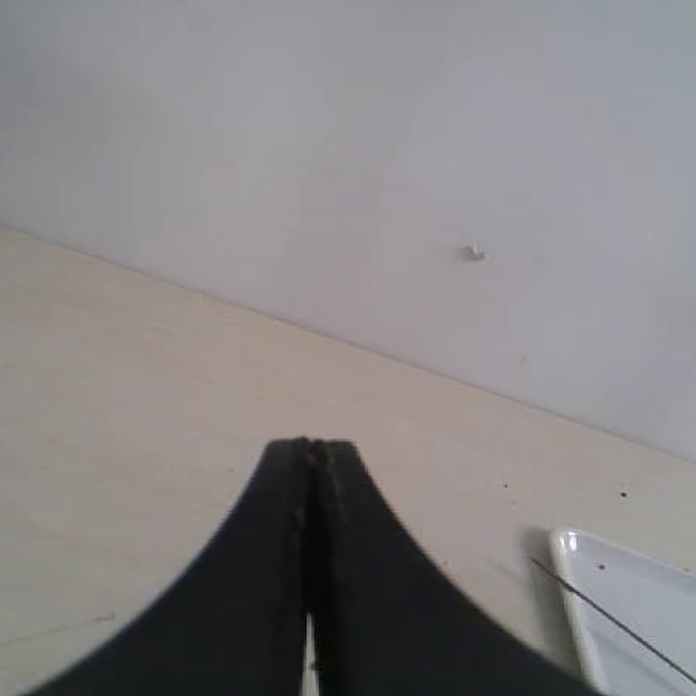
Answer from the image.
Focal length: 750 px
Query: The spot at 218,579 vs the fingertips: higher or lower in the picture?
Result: lower
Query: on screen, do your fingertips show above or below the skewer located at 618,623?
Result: above
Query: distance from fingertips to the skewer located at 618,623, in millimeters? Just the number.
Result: 441
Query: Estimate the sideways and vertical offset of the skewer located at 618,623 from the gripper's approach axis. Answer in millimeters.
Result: 192 to the right and 288 down
